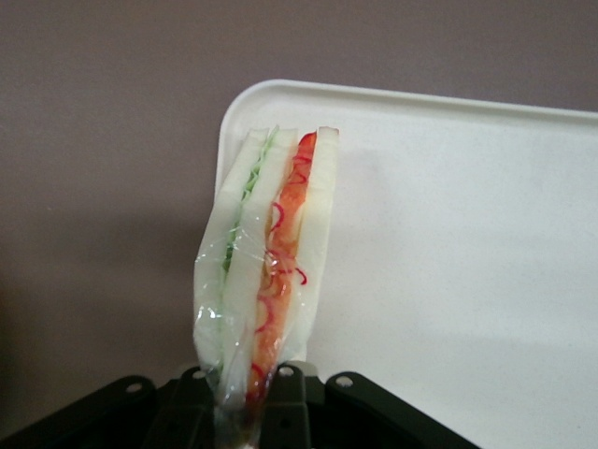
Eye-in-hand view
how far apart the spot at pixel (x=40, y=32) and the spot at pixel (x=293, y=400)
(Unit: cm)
26

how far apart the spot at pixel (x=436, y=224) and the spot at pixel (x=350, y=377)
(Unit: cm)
13

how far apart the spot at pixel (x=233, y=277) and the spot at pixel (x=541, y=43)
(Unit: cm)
22

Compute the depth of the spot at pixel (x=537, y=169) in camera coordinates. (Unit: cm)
21

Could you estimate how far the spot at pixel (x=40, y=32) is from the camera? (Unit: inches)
9

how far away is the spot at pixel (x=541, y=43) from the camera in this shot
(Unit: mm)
207

